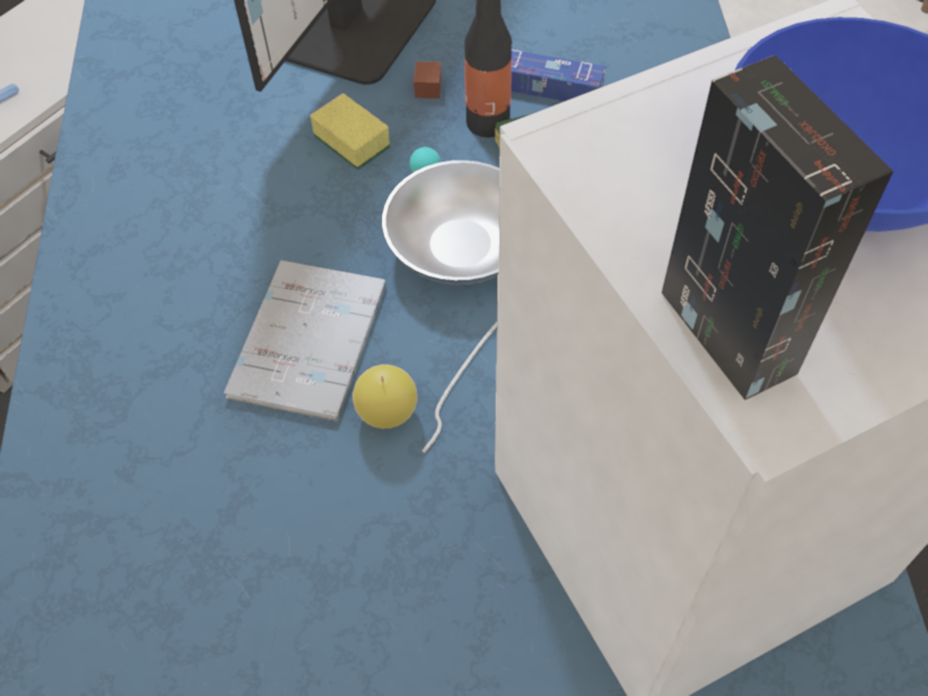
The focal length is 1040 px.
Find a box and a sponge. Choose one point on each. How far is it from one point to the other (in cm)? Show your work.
Box: pixel (768, 222), depth ~ 49.7 cm
Sponge: pixel (350, 131), depth ~ 136.2 cm
Difference in the image plane ~ 36.8 cm
Depth difference = 136.2 - 49.7 = 86.5 cm
Total distance = sqrt(difference in the image plane**2 + depth difference**2) = sqrt(36.8**2 + 86.5**2) = 94.0 cm
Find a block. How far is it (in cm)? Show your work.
Position in the image: (427, 80)
Edges: (427, 62), (427, 98)
Span in pixels = 98 - 62 = 36 px
Physical span ~ 5.0 cm
Depth = focal length * physical span / span in pixels = 1040 * 5.0 / 36 = 144.4 cm
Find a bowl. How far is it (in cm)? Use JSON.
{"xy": [447, 222], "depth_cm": 132.1}
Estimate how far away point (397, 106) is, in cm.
144.2
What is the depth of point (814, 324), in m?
0.552
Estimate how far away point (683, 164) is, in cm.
69.2
